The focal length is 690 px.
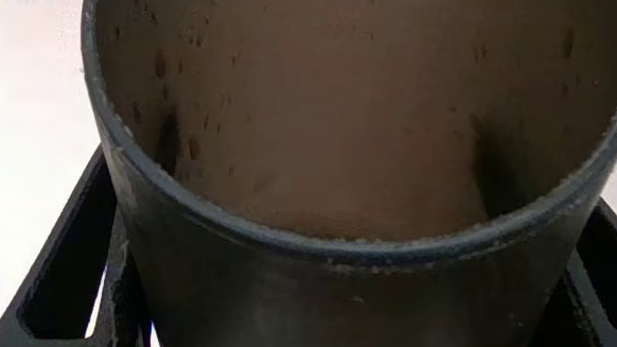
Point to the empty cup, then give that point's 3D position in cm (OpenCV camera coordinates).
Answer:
(360, 118), at (1.1, -1.2, 14.9)

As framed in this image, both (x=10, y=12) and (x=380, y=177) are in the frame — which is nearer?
(x=380, y=177)

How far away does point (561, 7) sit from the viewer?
0.10 metres

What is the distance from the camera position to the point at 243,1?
127 millimetres

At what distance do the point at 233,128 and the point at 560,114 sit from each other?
0.06m

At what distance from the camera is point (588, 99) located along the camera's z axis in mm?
100

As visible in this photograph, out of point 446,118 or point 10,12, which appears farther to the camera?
point 10,12

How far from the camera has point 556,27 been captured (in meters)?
0.11

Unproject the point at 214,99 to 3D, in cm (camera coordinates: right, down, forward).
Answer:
(-1.9, -1.5, 13.6)

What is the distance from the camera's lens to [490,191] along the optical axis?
13.4 cm

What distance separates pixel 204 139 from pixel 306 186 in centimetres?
3.2

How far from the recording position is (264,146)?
15.1cm

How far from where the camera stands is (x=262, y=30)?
13.2 cm

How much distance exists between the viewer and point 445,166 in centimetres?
14.5

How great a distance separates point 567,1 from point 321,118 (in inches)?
2.34

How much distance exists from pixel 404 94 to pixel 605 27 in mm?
51

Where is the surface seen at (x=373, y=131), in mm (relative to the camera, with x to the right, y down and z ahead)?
(14, -9, 151)
